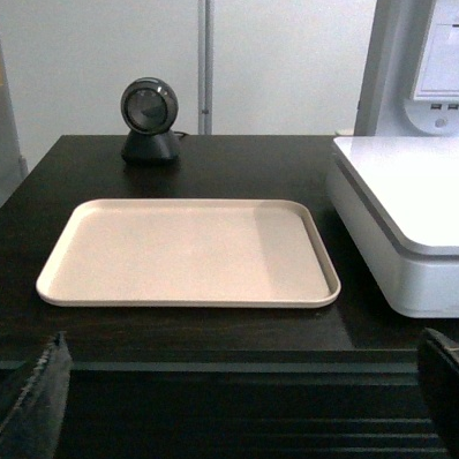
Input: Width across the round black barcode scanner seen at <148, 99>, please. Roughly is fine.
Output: Somewhere near 8 centimeters.
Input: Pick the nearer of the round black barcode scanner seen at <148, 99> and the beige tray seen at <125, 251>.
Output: The beige tray is closer to the camera.
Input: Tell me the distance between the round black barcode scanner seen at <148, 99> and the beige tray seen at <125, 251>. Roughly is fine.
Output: ~31 centimeters
